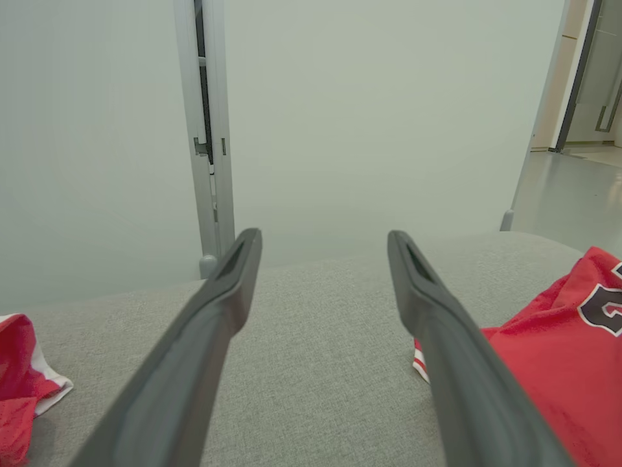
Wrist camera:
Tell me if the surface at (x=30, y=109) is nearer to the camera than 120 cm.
Yep

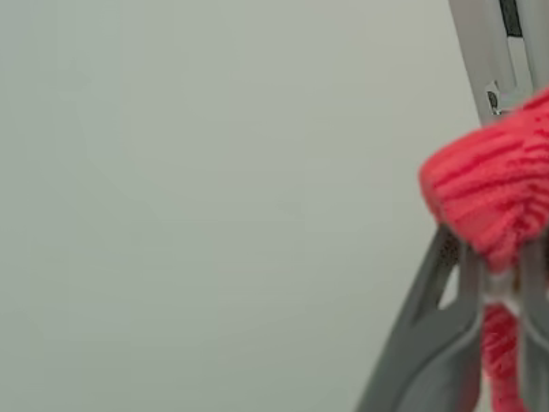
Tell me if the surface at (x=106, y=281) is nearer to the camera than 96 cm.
Yep

